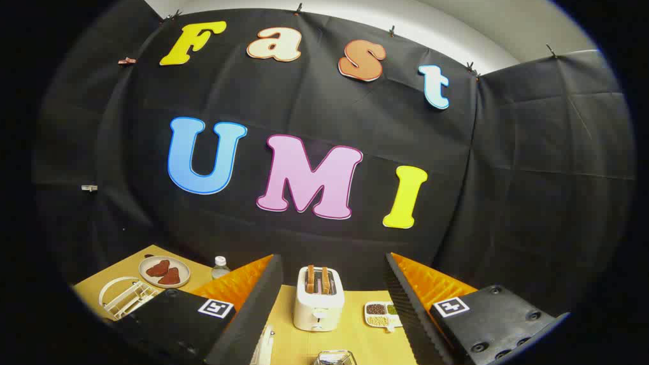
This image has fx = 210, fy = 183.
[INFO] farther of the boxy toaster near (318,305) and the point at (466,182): the point at (466,182)
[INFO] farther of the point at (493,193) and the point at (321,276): the point at (493,193)
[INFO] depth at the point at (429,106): 78.6 cm
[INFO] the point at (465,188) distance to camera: 85.7 cm
